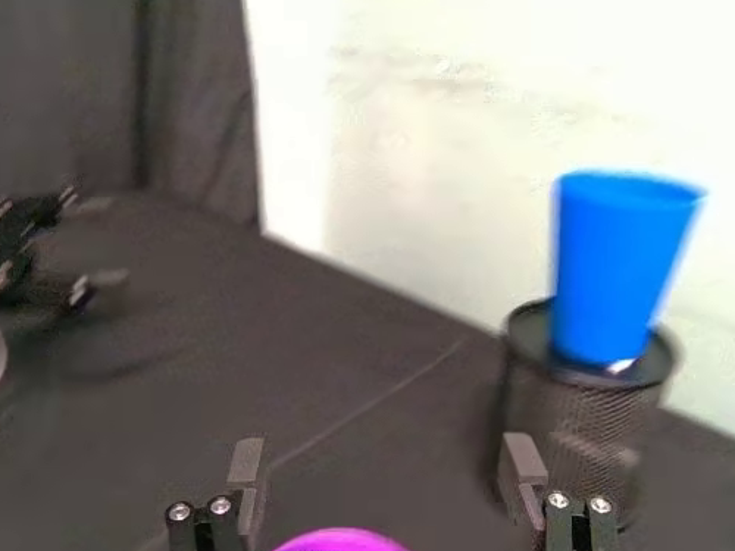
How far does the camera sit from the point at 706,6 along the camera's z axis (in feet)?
1.816

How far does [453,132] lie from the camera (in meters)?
0.809

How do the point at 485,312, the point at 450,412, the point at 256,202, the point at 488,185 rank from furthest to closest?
the point at 256,202 > the point at 485,312 > the point at 488,185 > the point at 450,412

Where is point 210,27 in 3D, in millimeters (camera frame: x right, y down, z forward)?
(-237, -376, 857)

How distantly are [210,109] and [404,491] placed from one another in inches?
28.60

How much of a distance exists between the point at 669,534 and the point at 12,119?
80.7 centimetres

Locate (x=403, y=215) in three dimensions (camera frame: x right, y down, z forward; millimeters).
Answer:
(57, -96, 926)

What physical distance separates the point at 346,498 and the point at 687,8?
0.555 m

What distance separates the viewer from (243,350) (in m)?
0.460

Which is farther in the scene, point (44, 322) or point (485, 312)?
point (485, 312)

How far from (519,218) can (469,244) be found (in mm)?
96

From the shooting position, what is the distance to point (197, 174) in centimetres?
90.9

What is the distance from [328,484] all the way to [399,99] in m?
0.659

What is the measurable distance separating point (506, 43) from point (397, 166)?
0.257 meters

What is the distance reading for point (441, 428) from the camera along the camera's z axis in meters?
0.383

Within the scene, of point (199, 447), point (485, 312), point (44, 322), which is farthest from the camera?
point (485, 312)

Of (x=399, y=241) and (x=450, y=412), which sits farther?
(x=399, y=241)

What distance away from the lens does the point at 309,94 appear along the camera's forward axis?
1011 millimetres

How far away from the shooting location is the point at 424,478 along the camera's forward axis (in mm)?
342

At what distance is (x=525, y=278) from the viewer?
792mm

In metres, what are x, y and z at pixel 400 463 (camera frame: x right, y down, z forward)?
(0.020, 0.114, 0.353)

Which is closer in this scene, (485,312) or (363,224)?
(485,312)

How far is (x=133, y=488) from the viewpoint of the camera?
12.68 inches
